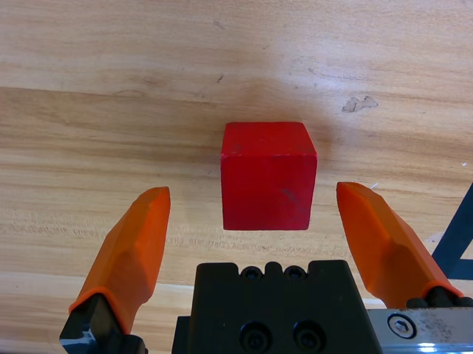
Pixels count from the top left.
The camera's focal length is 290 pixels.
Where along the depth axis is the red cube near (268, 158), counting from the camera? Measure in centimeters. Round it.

12

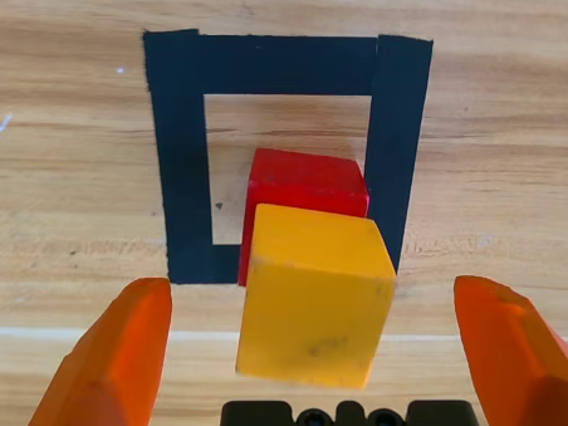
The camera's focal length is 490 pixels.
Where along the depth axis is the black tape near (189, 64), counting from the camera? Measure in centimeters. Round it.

18

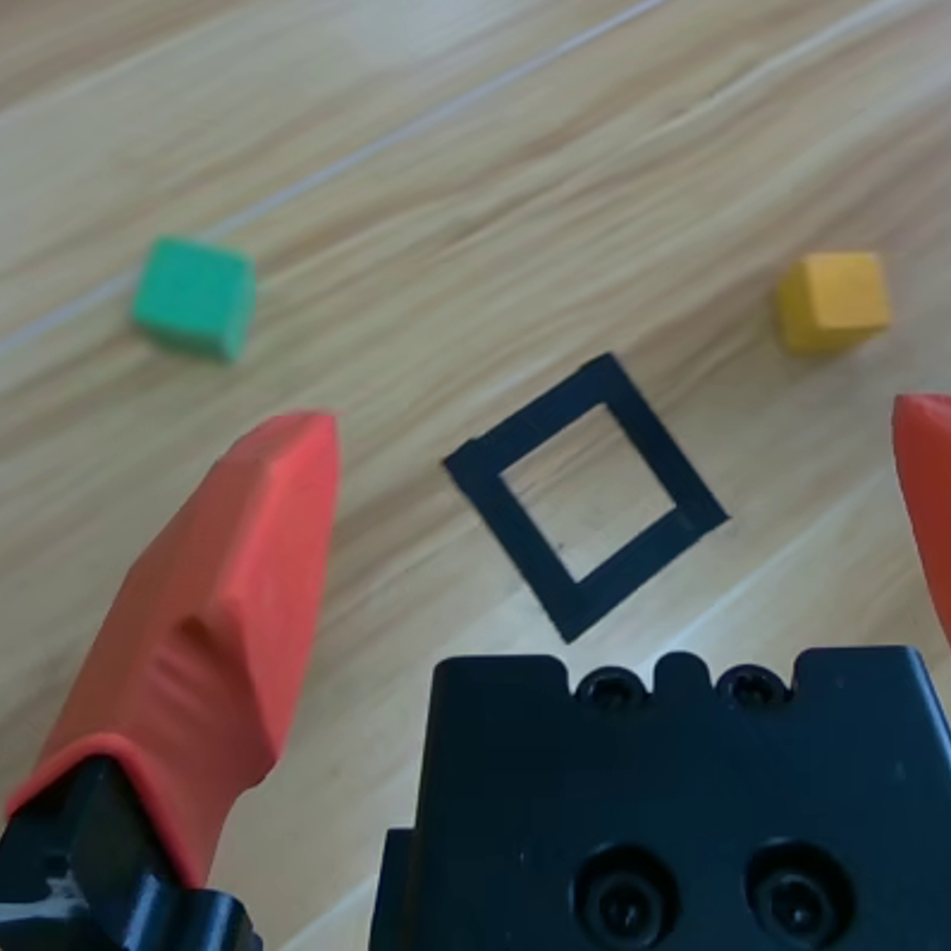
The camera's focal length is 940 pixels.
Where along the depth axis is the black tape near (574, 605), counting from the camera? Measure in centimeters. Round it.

44

